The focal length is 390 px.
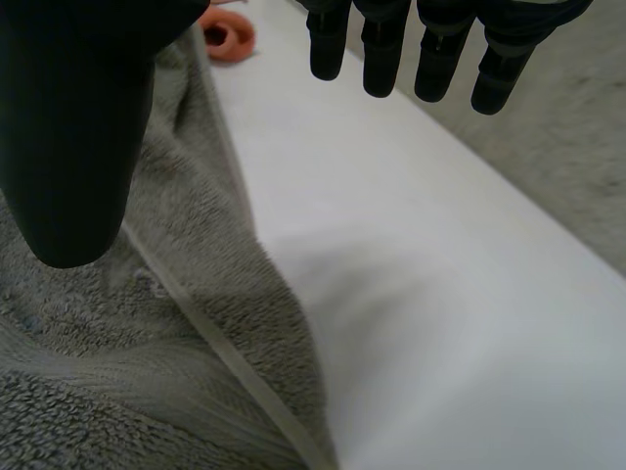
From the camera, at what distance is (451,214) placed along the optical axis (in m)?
0.406

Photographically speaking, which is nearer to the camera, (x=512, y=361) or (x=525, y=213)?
(x=512, y=361)

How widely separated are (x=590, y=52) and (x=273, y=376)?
54.6 centimetres

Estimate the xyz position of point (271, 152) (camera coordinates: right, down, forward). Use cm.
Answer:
(-3.5, -7.2, 35.1)

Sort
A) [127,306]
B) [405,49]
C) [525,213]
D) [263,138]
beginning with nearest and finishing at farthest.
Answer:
[127,306], [263,138], [525,213], [405,49]

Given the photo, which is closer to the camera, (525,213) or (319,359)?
(319,359)

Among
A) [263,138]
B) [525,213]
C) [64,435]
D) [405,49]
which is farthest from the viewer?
[405,49]

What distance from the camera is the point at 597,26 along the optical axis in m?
0.463

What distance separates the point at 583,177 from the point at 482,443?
42.8 cm

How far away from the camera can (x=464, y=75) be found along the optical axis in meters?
0.593

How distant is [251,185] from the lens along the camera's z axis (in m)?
0.305

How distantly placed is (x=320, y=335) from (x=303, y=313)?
0.053 feet

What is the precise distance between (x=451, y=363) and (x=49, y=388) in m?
0.224

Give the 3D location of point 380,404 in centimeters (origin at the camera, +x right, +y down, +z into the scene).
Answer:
(3.9, 9.5, 21.1)

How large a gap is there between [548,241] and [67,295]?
496mm

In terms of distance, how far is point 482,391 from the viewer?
24.7cm

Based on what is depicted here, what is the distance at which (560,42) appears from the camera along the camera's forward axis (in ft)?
1.618

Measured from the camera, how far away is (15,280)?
0.182 meters

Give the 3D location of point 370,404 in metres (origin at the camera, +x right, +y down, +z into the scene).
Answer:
(0.033, 0.094, 0.209)

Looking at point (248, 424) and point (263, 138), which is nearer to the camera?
point (248, 424)

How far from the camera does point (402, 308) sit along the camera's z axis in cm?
27.2

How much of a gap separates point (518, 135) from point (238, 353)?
52.6 cm

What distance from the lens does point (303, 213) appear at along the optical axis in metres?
0.304
